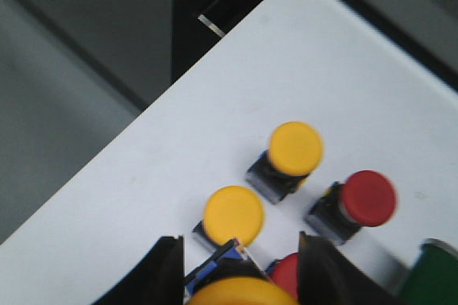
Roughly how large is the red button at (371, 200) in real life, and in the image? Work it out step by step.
Physical size ≈ 3.6 cm
Opposite edges: (349, 177), (389, 218)
Size in the image = √((389 - 349)² + (218 - 177)²) = 57 px
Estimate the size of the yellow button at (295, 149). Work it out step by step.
Physical size ≈ 3.7 cm
Opposite edges: (290, 174), (302, 122)
Size in the image = √((302 - 290)² + (174 - 122)²) = 53 px
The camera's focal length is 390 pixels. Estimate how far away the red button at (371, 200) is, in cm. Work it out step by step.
Distance from the camera = focal length · physical size / size in the image = 390 · 3.6 / 57 = 24.6 cm
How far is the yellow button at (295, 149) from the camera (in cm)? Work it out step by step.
Distance from the camera = focal length · physical size / size in the image = 390 · 3.7 / 53 = 27.2 cm
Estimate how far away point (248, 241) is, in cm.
23.4
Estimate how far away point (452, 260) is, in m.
0.253
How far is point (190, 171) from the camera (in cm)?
31.8
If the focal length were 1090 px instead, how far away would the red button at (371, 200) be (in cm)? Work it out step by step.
Distance from the camera = focal length · physical size / size in the image = 1090 · 3.6 / 57 = 68.8 cm
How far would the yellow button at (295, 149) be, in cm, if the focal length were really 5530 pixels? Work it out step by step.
Distance from the camera = focal length · physical size / size in the image = 5530 · 3.7 / 53 = 386.1 cm
